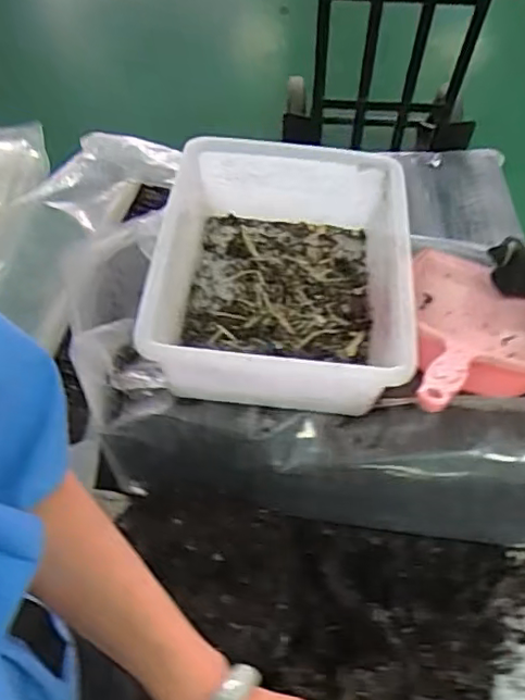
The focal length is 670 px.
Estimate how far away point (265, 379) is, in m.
0.73
